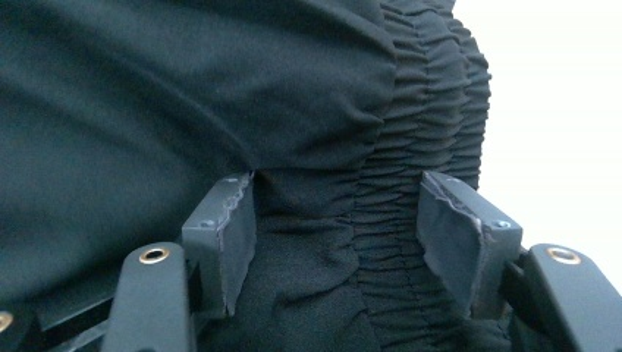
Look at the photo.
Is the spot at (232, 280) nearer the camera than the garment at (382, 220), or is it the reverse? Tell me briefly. The spot at (232, 280) is in front.
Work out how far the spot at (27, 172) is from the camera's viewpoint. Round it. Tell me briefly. The depth is 9 centimeters.
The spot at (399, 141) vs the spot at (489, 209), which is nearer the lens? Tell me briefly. It's the spot at (489, 209).
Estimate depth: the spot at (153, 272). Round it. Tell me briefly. Around 6 centimeters.
